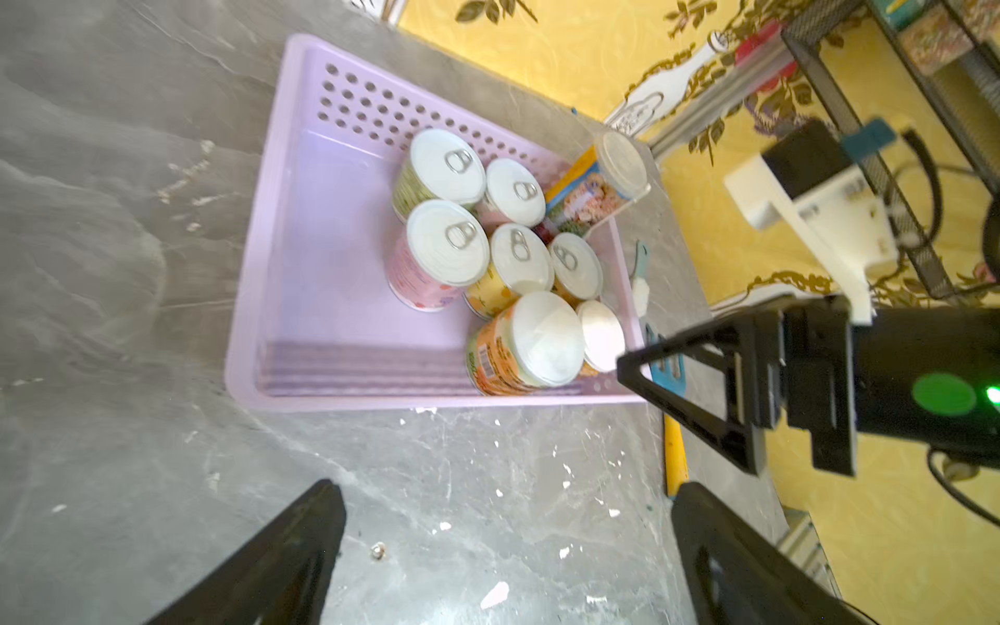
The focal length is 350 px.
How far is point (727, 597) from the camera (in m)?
0.07
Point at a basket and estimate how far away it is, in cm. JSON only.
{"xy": [328, 344], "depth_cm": 27.2}
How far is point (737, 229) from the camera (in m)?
0.70
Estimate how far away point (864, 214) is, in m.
0.16
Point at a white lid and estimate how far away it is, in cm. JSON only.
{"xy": [446, 237], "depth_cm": 29.5}
